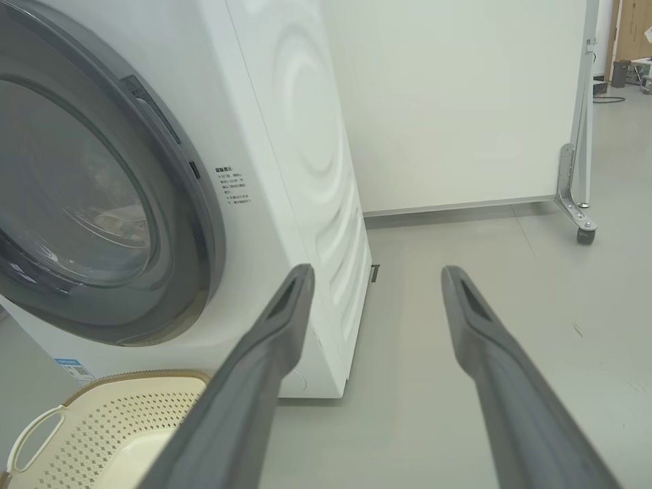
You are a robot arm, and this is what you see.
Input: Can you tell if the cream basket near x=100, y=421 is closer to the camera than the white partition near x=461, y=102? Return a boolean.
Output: True
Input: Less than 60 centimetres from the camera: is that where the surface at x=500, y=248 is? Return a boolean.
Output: False
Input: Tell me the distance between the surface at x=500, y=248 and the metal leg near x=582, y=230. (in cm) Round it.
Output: 20 centimetres.
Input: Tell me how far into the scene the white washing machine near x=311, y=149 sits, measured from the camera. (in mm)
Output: 513 millimetres.
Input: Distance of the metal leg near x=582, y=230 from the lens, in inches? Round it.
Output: 30 inches.
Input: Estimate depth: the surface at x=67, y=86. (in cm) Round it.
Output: 32 centimetres.
